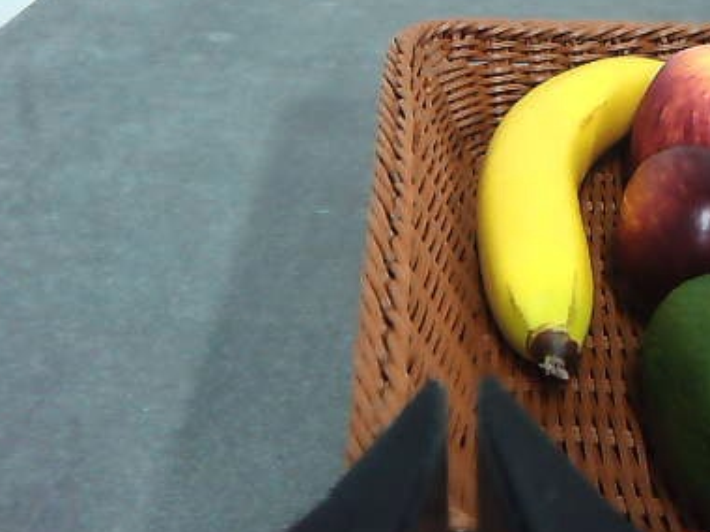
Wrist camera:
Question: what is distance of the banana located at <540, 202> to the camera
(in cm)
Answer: 28.9

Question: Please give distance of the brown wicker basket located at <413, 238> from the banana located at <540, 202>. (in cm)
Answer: 6.4

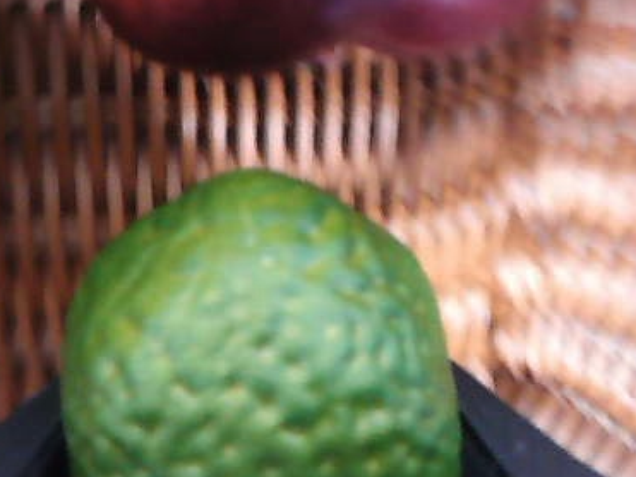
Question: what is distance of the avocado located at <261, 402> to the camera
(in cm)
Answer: 7.5

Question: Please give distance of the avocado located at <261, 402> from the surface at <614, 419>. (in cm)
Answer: 9.5

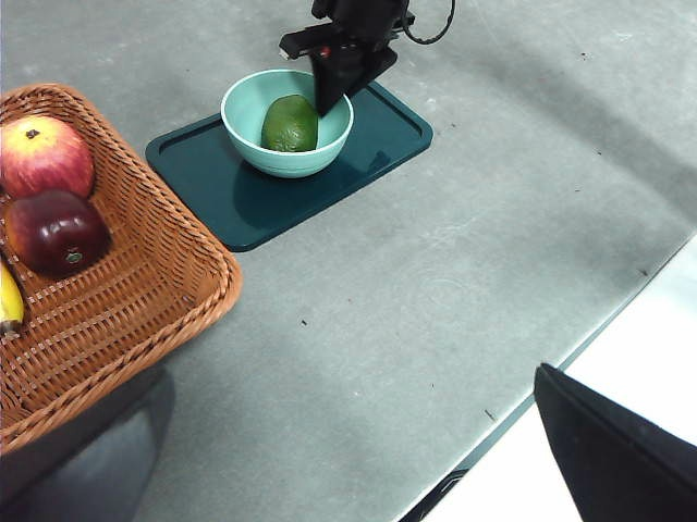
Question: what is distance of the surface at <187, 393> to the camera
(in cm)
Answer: 35.7

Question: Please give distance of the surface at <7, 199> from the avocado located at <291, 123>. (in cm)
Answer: 25.1

